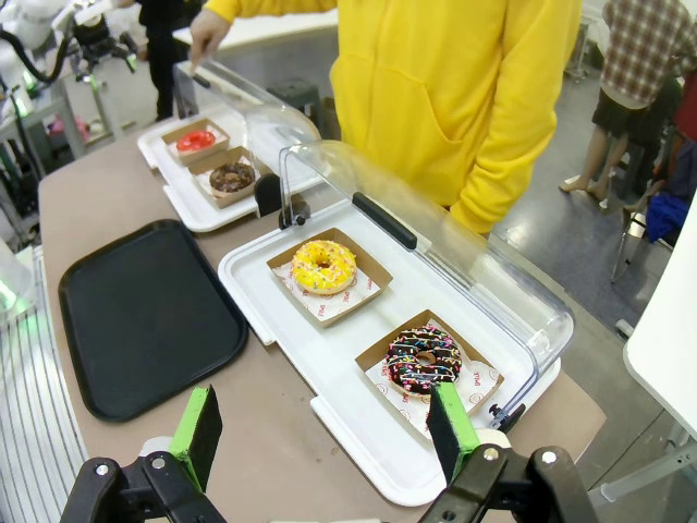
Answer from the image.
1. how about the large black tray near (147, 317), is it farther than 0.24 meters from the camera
Yes.
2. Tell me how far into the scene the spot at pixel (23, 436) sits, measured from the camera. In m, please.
0.499 meters.
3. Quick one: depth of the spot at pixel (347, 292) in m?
0.576 meters.
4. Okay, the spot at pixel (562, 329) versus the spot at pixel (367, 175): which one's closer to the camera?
The spot at pixel (562, 329).
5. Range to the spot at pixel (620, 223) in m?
1.757 meters.
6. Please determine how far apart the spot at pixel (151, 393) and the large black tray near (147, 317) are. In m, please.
0.137 meters.
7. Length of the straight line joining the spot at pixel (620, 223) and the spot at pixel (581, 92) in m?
1.801 meters.
